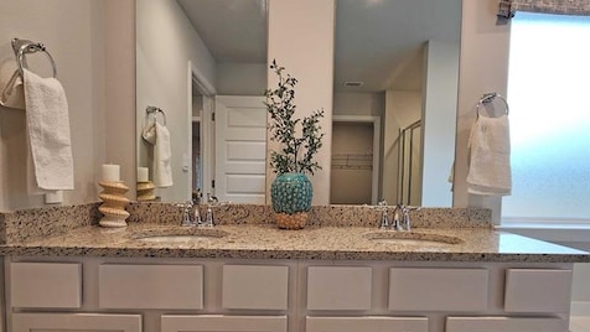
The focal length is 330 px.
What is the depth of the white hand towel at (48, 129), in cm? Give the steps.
Endpoints: (43, 77), (54, 190)
True size ≈ 36.1 cm
Apparent size = sqrt((54 - 43)^2 + (190 - 77)^2) = 114 px
Depth = focal length * true size / apparent size = 330 * 36.1 / 114 = 104.5 cm
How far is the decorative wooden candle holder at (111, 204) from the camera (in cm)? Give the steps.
Endpoints: (113, 181), (113, 228)
True size ≈ 19.5 cm
Apparent size = 228 - 181 = 47 px
Depth = focal length * true size / apparent size = 330 * 19.5 / 47 = 136.9 cm
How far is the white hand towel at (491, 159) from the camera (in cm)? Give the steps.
Endpoints: (488, 116), (488, 195)
True size ≈ 35.1 cm
Apparent size = 195 - 116 = 79 px
Depth = focal length * true size / apparent size = 330 * 35.1 / 79 = 146.6 cm
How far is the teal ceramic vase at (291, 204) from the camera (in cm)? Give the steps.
Endpoints: (292, 172), (291, 229)
True size ≈ 24.4 cm
Apparent size = sqrt((292 - 291)^2 + (229 - 172)^2) = 57 px
Depth = focal length * true size / apparent size = 330 * 24.4 / 57 = 141.3 cm
